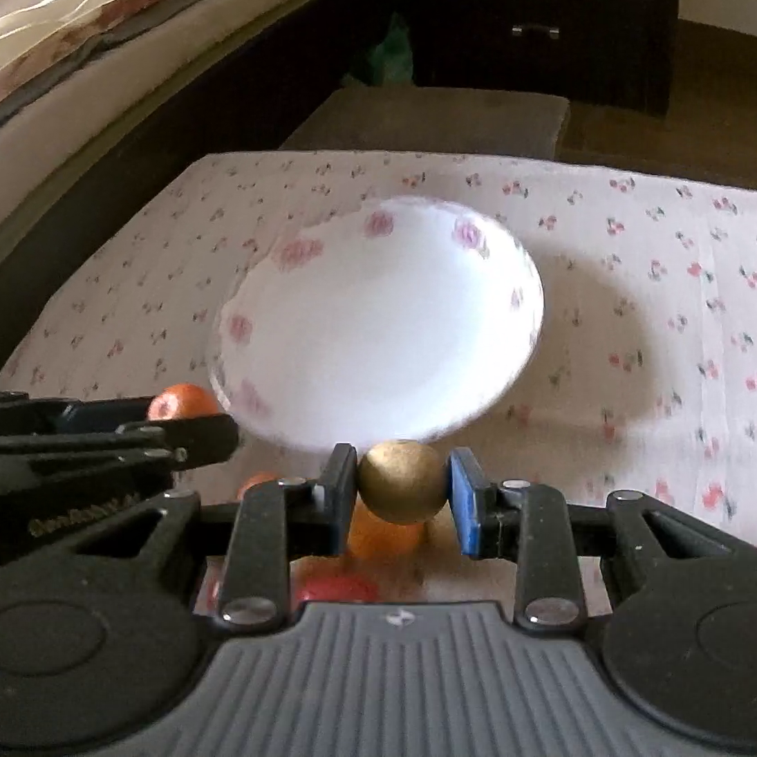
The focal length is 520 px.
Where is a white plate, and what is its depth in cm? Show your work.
Location: (396, 318)
Opposite edges: (210, 347), (542, 301)
Size in the image = √((542 − 210)² + (347 − 301)²) = 335 px
Physical size ≈ 18.2 cm
Depth = focal length × physical size ÷ size in the image = 520 × 18.2 ÷ 335 = 28.3 cm
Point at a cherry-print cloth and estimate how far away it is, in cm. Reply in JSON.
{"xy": [696, 371], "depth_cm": 24.8}
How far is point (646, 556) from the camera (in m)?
0.066
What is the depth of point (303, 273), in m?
0.329
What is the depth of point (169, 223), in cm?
42.6
